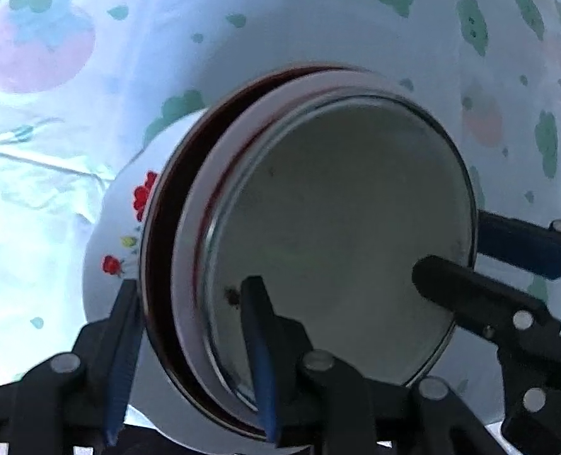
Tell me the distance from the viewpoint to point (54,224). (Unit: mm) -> I'd estimate 190 mm.
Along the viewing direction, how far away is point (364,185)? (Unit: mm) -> Approximately 148 mm.
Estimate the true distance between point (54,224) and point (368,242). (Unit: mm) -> Straight line: 165 mm.
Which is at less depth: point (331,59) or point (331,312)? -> That would be point (331,312).
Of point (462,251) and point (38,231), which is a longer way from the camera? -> Point (38,231) is more distant.
